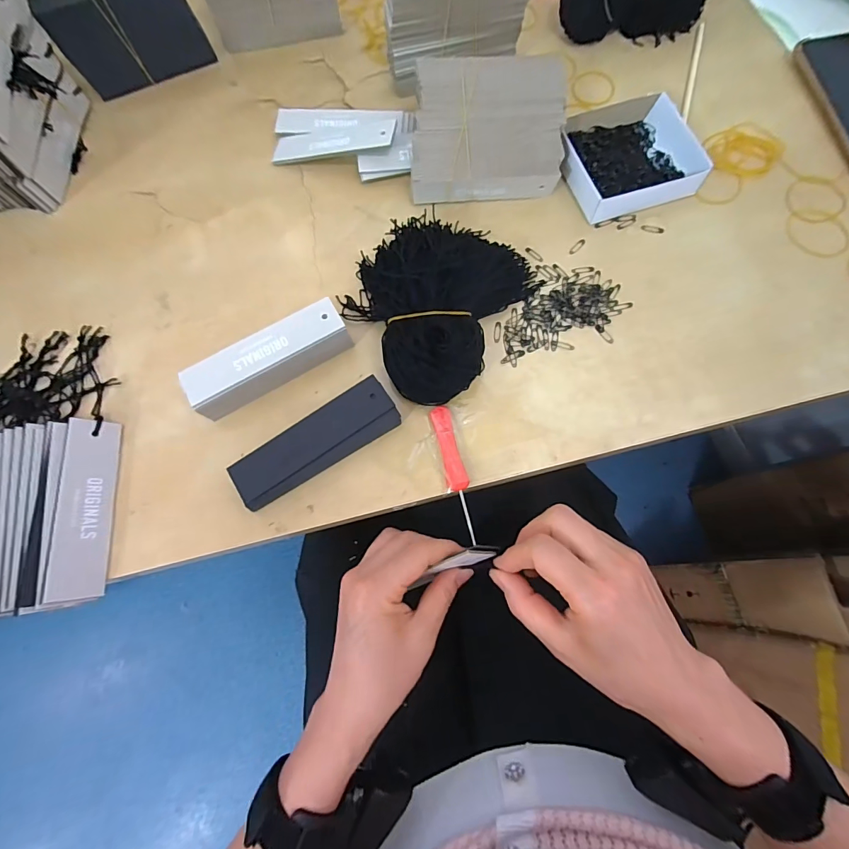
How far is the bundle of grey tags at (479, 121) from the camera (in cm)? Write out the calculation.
Opposite edges: (412, 140), (562, 140)
Physical span across the view ≈ 13.5 cm
Apparent span = 562 − 412 = 150 px
Focal length ≈ 410 px
Distance = focal length × physical span ÷ apparent span = 410 × 13.5 ÷ 150 = 36.9 cm
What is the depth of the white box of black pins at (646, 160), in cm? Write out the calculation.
Opposite edges: (563, 178), (695, 135)
Physical span across the view ≈ 12.8 cm
Apparent span = √((695 − 563)² + (178 − 135)²) = 139 px
Distance = focal length × physical span ÷ apparent span = 410 × 12.8 ÷ 139 = 37.8 cm
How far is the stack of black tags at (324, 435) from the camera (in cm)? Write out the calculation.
Opposite edges: (237, 491), (391, 397)
Physical span across the view ≈ 13.6 cm
Apparent span = √((391 − 237)² + (491 − 397)²) = 180 px
Distance = focal length × physical span ÷ apparent span = 410 × 13.6 ÷ 180 = 31.0 cm
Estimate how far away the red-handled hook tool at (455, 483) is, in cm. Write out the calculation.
Opposite edges: (437, 407), (475, 544)
Physical span across the view ≈ 10.6 cm
Apparent span = √((475 − 437)² + (544 − 407)²) = 142 px
Distance = focal length × physical span ÷ apparent span = 410 × 10.6 ÷ 142 = 30.6 cm
